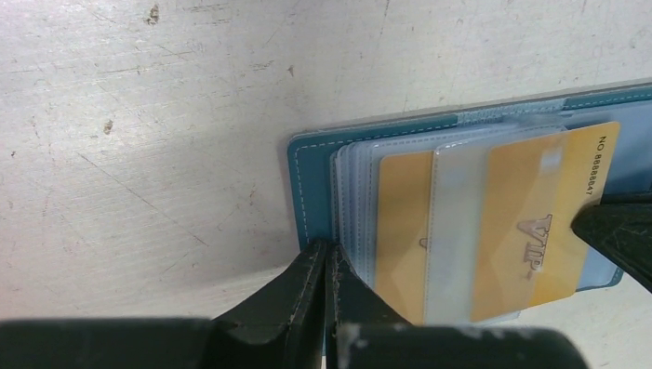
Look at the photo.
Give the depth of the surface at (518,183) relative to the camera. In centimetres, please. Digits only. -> 14.8
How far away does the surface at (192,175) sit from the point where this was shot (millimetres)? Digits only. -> 129
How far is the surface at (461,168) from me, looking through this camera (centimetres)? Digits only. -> 14.0
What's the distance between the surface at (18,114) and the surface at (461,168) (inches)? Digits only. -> 5.3
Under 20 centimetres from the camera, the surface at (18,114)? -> Yes
